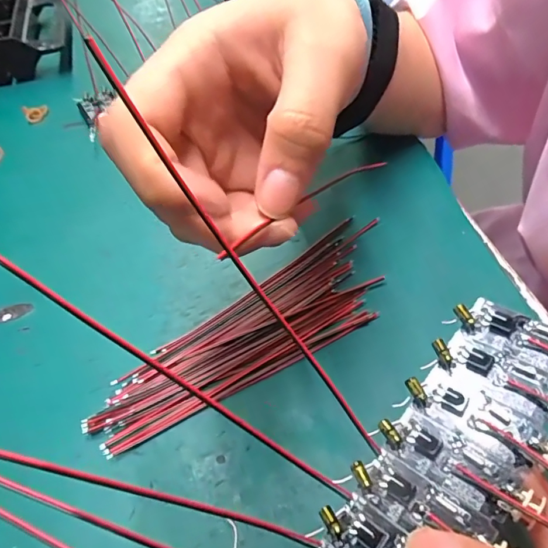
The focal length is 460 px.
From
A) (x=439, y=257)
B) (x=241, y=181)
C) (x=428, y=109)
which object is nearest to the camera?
(x=241, y=181)

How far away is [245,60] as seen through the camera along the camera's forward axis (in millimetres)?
146

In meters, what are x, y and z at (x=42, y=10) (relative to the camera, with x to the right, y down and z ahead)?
(-0.229, -0.260, 0.472)

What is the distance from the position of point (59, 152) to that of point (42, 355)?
0.579 feet

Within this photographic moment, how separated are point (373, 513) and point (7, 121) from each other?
1.269 feet

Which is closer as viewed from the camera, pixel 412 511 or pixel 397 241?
pixel 412 511

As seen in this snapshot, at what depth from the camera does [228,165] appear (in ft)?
0.56

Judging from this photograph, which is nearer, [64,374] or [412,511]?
[412,511]

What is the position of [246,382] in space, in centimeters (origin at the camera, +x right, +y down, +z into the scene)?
(-1.2, 5.0, 20.7)

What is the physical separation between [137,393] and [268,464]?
6.7 cm

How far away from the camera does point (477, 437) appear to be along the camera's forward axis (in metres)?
0.13

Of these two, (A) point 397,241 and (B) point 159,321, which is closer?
(B) point 159,321

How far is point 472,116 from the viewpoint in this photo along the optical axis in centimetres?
29.8

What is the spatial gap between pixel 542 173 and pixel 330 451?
0.552 feet

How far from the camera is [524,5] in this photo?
231mm

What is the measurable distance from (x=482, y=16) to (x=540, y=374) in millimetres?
232

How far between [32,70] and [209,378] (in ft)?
1.13

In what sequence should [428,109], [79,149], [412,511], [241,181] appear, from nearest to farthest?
[412,511]
[241,181]
[428,109]
[79,149]

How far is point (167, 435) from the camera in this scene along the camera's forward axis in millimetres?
194

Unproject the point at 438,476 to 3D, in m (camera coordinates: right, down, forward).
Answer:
(0.048, 0.060, 0.129)

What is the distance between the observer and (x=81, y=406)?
20.4cm

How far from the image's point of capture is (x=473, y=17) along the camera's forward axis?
272mm

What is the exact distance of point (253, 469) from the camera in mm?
182
